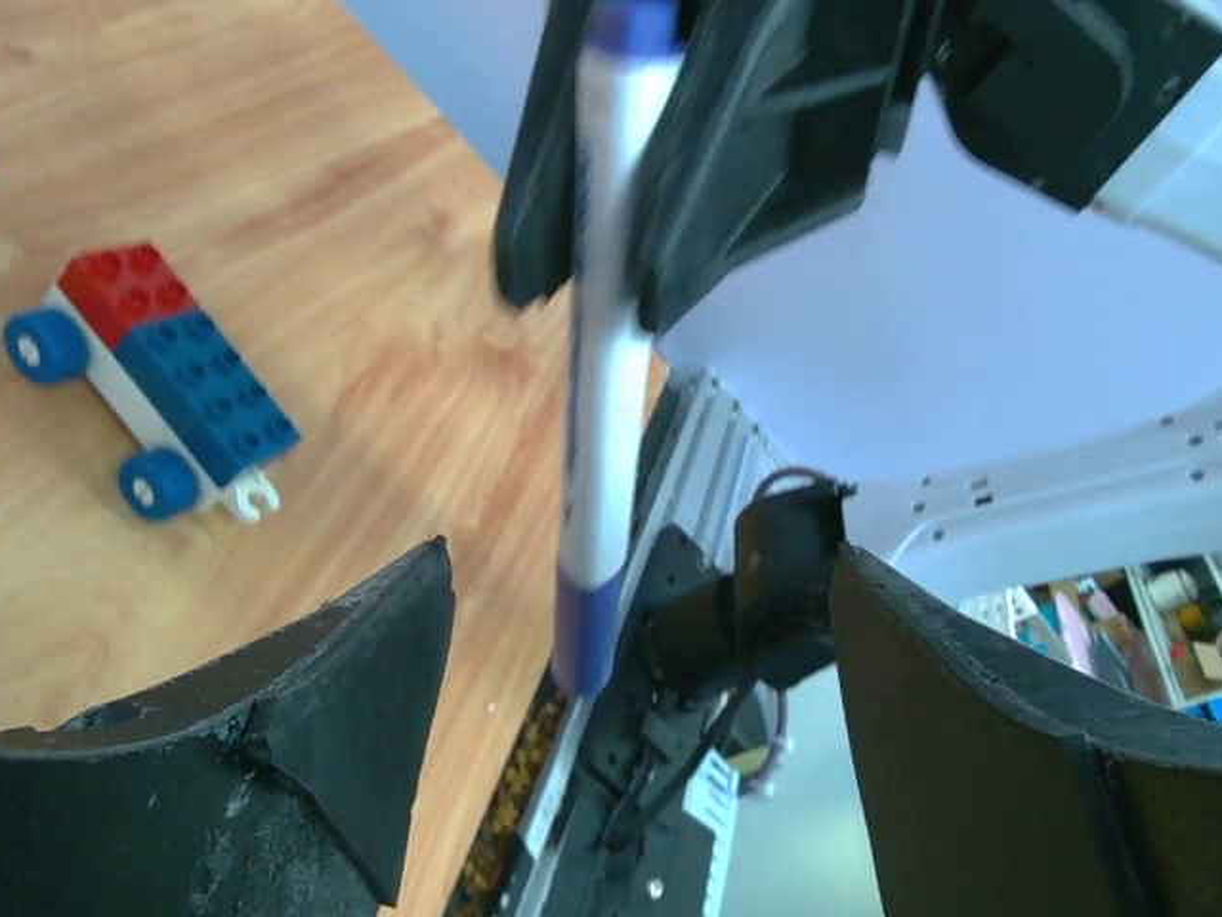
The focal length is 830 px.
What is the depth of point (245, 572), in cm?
33.2
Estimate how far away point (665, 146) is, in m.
0.11
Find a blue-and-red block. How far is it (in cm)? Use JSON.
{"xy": [188, 371], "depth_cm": 29.6}
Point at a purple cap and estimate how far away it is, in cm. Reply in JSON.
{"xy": [627, 42], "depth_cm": 10.8}
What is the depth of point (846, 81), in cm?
14.2
